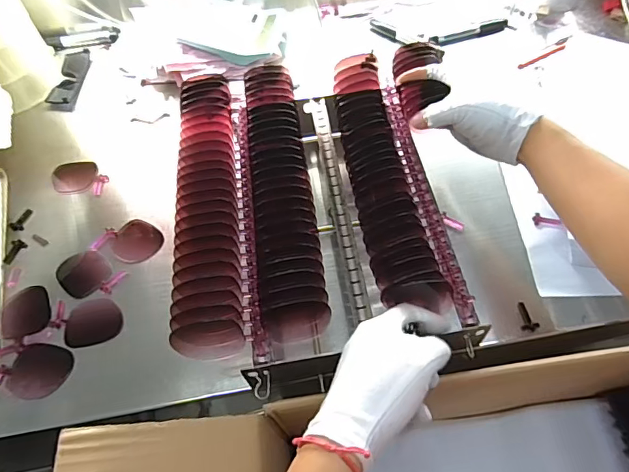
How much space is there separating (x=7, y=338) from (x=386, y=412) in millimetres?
387

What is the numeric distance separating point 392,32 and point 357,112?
292 mm

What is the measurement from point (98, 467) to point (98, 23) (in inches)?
26.86

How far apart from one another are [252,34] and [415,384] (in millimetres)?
568

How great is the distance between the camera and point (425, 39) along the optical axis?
2.261ft

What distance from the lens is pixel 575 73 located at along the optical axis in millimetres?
612

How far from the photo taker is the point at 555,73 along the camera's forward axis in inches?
24.47

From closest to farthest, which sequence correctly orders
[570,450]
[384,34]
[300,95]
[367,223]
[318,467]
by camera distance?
[318,467]
[367,223]
[570,450]
[300,95]
[384,34]

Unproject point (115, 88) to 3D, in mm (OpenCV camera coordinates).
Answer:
(-299, -224, 696)

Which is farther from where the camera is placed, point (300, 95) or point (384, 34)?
point (384, 34)

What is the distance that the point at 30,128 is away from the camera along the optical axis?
0.647m

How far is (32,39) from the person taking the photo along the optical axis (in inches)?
25.54

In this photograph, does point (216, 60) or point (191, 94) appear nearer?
point (191, 94)

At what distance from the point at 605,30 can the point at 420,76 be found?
17.77 inches

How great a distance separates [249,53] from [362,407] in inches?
20.77

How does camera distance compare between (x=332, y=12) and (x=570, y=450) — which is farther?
(x=332, y=12)

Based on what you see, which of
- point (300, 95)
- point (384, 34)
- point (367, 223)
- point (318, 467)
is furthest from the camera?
point (384, 34)

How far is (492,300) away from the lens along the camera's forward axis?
0.561m

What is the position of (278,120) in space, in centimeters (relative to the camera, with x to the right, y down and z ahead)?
(-3.5, -11.5, 45.1)

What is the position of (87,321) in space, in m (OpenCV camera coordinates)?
(-0.222, 0.083, 0.471)

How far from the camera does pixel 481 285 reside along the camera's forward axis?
0.569 m

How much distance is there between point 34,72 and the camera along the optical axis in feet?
2.144

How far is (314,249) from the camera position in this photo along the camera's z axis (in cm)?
38.0
